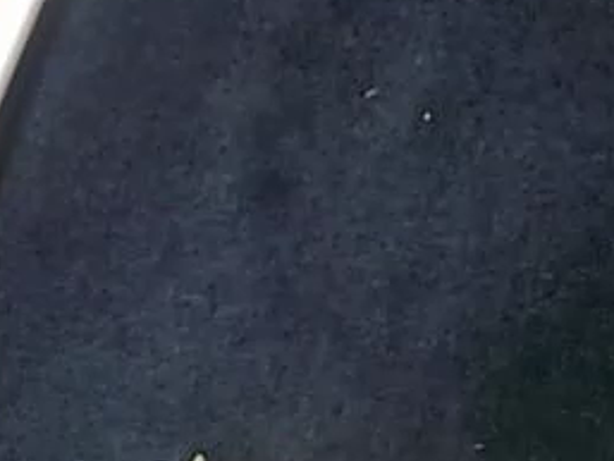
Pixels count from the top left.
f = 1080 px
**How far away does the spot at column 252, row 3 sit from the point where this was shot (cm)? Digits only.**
15.4

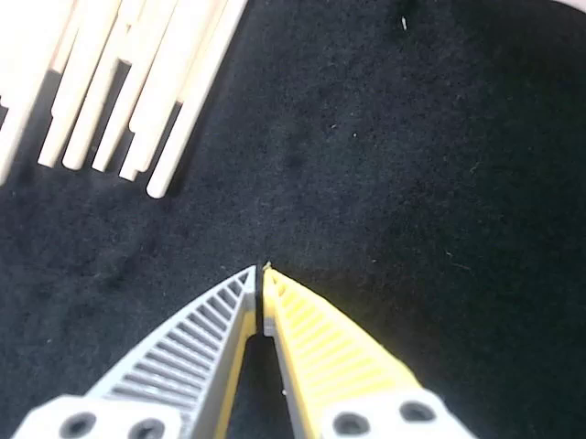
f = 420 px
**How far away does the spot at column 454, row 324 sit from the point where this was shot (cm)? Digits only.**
14.1

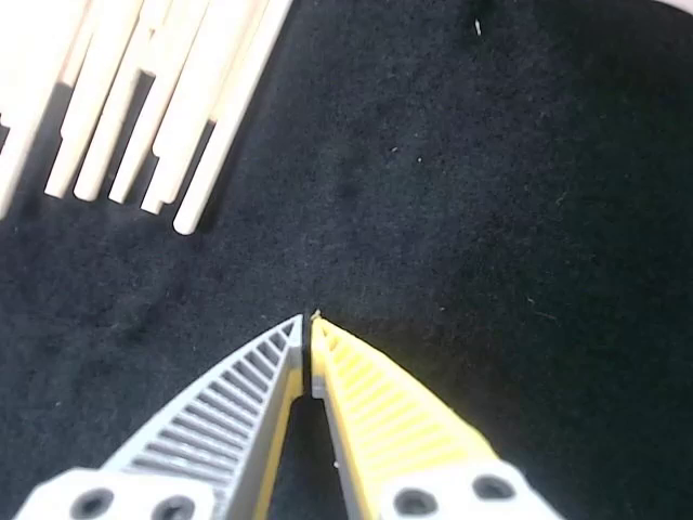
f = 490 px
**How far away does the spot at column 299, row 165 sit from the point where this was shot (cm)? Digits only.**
15.4

